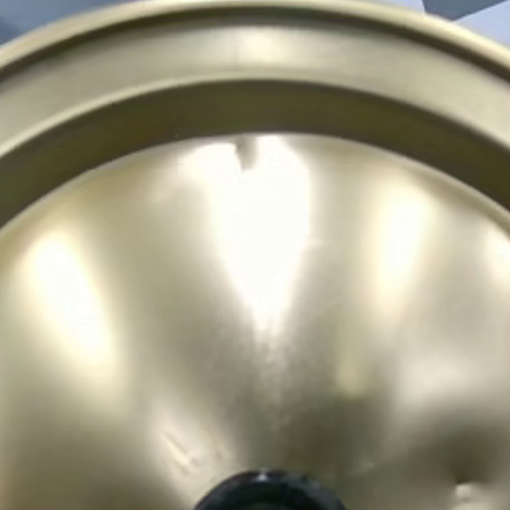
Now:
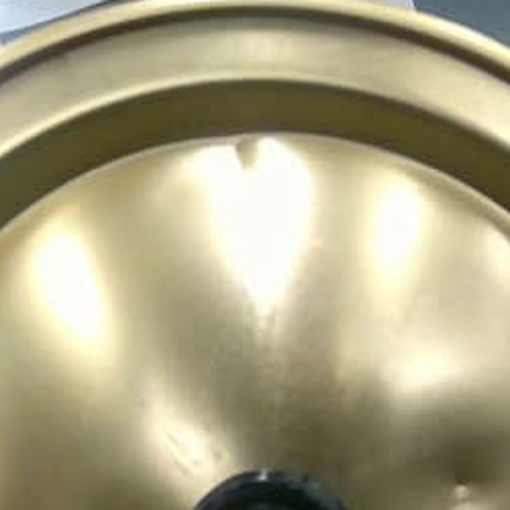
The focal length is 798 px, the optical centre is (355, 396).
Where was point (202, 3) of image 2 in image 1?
moved
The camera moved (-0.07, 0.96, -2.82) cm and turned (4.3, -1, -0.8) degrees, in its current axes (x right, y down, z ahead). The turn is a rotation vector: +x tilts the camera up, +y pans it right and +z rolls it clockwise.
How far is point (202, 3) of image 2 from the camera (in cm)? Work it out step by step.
Match in image 1: it moved, so can't triangulate
Depth by eye ≈ 14.2 cm
